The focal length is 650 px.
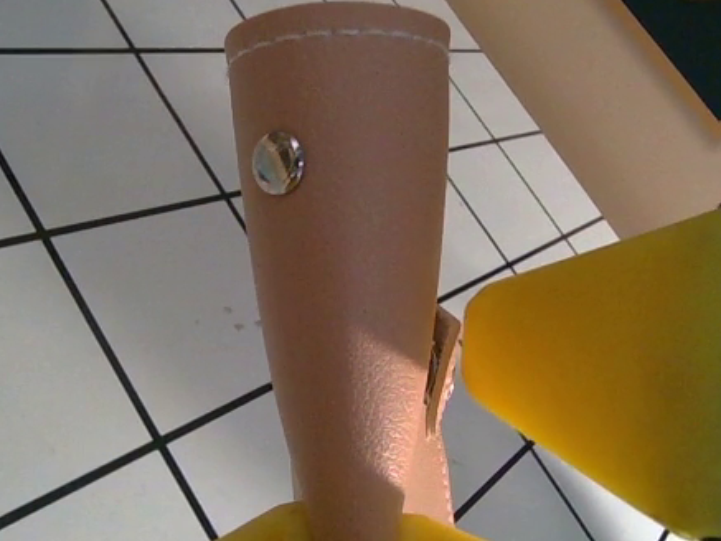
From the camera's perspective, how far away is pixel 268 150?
0.07m

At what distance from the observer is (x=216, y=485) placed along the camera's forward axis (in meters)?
0.25

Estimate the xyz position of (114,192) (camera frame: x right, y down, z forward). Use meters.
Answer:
(-0.114, -0.036, 0.300)

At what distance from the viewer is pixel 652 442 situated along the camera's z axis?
68 millimetres

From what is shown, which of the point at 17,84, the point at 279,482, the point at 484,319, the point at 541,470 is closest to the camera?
the point at 484,319

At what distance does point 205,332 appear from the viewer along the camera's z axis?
28.9 centimetres

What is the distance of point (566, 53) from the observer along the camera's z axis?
0.66 meters

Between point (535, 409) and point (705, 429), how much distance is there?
22mm

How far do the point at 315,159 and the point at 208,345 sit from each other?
23.0 cm

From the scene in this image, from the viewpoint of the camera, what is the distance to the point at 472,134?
1.795 ft

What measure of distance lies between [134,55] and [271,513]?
332 millimetres

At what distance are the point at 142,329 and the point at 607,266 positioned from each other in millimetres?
231

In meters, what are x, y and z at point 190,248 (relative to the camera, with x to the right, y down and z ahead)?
(-0.081, -0.011, 0.309)

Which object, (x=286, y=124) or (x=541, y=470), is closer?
(x=286, y=124)

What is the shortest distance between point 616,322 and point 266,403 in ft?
0.76

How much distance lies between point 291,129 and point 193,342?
228 mm

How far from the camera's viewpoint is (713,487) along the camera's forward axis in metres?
0.06

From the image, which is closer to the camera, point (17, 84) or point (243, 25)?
point (243, 25)

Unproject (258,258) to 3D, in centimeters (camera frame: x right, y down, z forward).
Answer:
(-1.2, -0.1, 7.6)

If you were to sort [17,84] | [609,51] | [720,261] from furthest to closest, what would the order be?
[609,51] → [17,84] → [720,261]

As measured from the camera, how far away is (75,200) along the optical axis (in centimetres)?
28.5

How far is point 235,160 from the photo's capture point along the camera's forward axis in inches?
14.19

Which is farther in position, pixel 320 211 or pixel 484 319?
pixel 484 319
